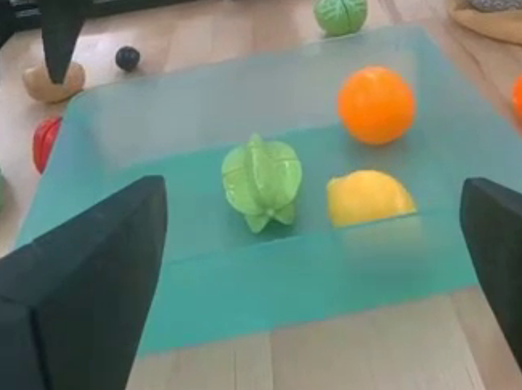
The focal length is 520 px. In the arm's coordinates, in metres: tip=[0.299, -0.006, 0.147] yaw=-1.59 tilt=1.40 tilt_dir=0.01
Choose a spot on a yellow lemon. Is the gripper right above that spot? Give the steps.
Yellow lemon: at (367, 196)
Where the gripper would land: below the picture
Offset right in the picture ~ 0.023 m
Offset up in the picture ~ 0.145 m
Picture right, in the arm's axes = (cos(yaw), sin(yaw)) = (cos(-1.59), sin(-1.59)) = (-0.019, -1.000)
Picture up, in the arm's axes = (-sin(yaw), cos(yaw)) = (1.000, -0.019)
Move = offset right * picture right + offset up * picture up = 0.023 * (-0.019, -1.000) + 0.145 * (1.000, -0.019) = (0.145, -0.026) m
Target = tip + move = (0.299, -0.006) + (0.145, -0.026) = (0.444, -0.032) m
Length of the move = sqrt(0.145**2 + (-0.026)**2) = 0.147 m
Lined up (within 0.02 m)? 0.147 >= 0.02, so no
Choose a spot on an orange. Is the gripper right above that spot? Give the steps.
Orange: at (375, 97)
Where the gripper would land: below the picture
Offset right in the picture ~ 0.043 m
Offset up in the picture ~ 0.225 m
Picture right, in the arm's axes = (cos(yaw), sin(yaw)) = (cos(-1.59), sin(-1.59)) = (-0.019, -1.000)
Picture up, in the arm's axes = (-sin(yaw), cos(yaw)) = (1.000, -0.019)
Move = offset right * picture right + offset up * picture up = 0.043 * (-0.019, -1.000) + 0.225 * (1.000, -0.019) = (0.224, -0.047) m
Target = tip + move = (0.299, -0.006) + (0.224, -0.047) = (0.523, -0.053) m
Length of the move = sqrt(0.224**2 + (-0.047)**2) = 0.229 m
Lined up (within 0.02 m)? 0.229 >= 0.02, so no
